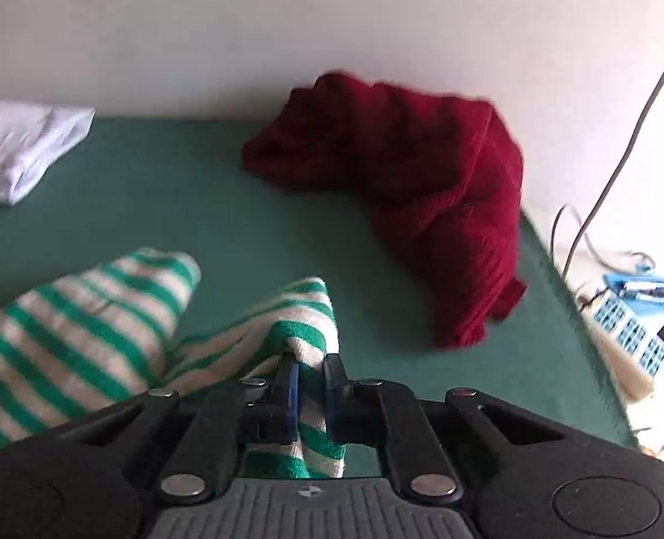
Range to the red garment at (422, 194)? No need to be exact.
Answer:
350 millimetres.
Between point (138, 14) and point (320, 485), which is further from where the shot was taken?
Answer:
Point (138, 14), I'd say.
Distance to point (286, 137) exceeds distance to point (46, 241) by how much? No need to be exact.
Answer:
I'd say 87 millimetres.
depth of point (367, 165)
No need to be exact.
Answer:
Its depth is about 375 millimetres.
Estimate the camera's range to point (587, 32). No need to be exact.
Answer:
412 millimetres from the camera.
What depth does the camera see point (231, 102) at? No need to be exact.
Answer:
The depth is 440 millimetres.
Distance from point (231, 102) to the red garment at (422, 194)? No need to be exact.
Answer:
241 millimetres
